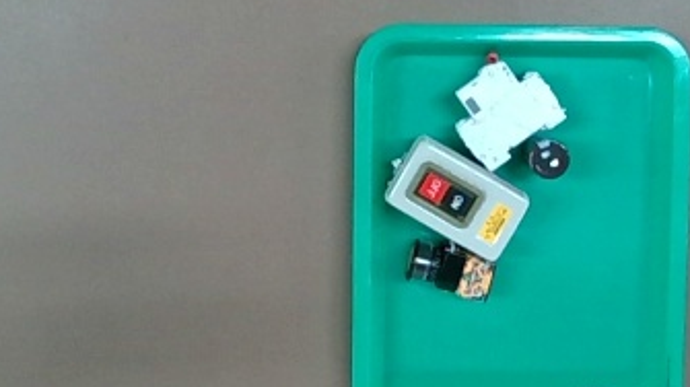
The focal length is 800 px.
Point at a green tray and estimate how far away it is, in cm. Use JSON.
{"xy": [583, 313], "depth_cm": 65.5}
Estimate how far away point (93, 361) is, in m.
0.658
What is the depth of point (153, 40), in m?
0.646
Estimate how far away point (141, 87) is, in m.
0.648
